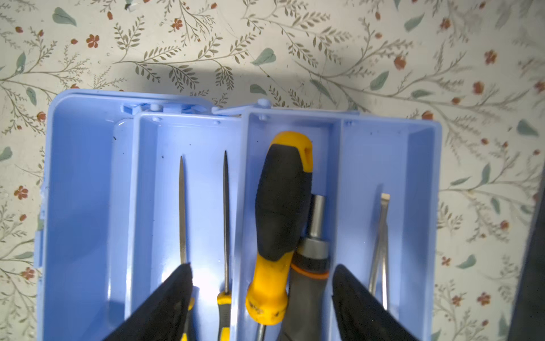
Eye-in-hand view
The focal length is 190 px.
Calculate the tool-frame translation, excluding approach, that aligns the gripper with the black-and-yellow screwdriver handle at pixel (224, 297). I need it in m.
left: 0.030 metres / down: 0.075 metres
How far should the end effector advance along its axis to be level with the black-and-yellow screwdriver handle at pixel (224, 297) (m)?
0.035 metres
